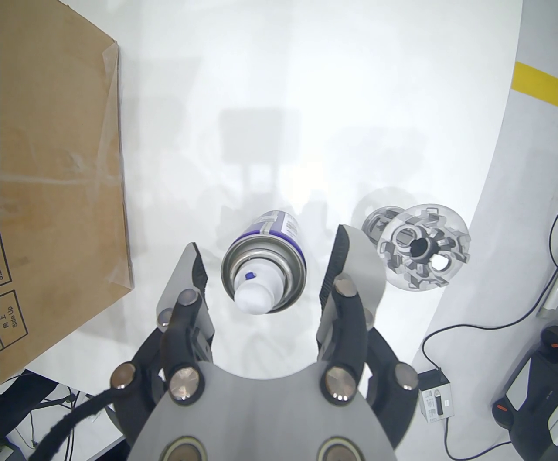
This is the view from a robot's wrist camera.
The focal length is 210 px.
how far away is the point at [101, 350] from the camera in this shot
10.2 inches
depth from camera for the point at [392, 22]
5.4 inches
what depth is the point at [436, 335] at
31.8 inches
